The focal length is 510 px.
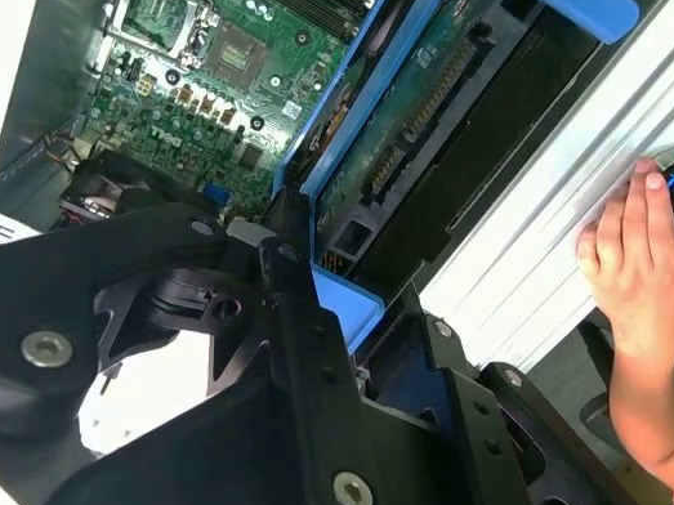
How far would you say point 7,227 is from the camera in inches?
11.15

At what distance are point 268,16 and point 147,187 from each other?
15.6 centimetres

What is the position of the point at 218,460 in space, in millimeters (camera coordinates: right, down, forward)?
(-16, 28, 66)

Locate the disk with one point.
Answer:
(410,134)

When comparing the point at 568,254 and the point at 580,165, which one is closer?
the point at 580,165

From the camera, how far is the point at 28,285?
0.232 feet

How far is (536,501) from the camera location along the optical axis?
0.099 metres

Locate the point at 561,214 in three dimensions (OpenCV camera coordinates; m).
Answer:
(0.217, -0.037, 0.510)

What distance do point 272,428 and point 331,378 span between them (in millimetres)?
12

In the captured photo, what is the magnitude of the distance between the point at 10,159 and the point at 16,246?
27.9cm

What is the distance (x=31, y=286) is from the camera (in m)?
0.071

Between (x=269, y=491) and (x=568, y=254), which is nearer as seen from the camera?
(x=269, y=491)

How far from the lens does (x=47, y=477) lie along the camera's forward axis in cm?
5.9

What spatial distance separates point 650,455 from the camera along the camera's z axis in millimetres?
650

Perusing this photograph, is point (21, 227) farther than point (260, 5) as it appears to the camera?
No

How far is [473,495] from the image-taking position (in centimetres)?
7.4

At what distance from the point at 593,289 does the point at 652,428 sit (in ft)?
0.747

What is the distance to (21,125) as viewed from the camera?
0.973 ft
